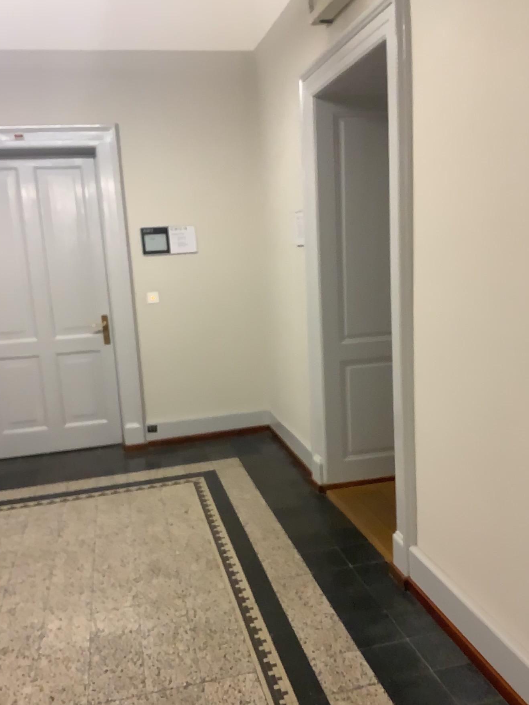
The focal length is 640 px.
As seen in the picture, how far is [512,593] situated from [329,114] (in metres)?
2.65

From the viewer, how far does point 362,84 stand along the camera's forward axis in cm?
350

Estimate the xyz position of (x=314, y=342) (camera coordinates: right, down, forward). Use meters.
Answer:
(0.30, -0.06, 3.84)

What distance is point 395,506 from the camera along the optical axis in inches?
115

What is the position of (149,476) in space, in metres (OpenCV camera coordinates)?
(-0.79, 0.86, 4.45)

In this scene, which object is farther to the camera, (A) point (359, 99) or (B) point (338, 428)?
(B) point (338, 428)

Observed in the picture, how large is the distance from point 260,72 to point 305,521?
3.23m

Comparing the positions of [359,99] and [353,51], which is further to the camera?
[359,99]

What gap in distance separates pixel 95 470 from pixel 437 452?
2844mm

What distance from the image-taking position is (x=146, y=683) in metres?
2.32

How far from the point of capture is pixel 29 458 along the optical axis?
16.3 feet

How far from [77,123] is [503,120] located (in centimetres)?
370

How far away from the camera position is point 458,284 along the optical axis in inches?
89.9

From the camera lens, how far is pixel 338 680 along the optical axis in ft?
7.42

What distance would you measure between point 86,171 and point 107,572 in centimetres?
312

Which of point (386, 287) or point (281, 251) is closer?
point (386, 287)

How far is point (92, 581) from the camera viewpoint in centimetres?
304

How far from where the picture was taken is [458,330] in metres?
2.31

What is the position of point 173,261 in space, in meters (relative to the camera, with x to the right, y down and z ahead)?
(-0.70, -0.71, 4.98)

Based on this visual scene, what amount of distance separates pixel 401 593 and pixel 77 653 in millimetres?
1359

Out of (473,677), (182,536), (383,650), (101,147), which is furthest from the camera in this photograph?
(101,147)

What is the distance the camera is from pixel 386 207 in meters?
3.73

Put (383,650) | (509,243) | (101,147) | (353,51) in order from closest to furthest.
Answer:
(509,243) < (383,650) < (353,51) < (101,147)
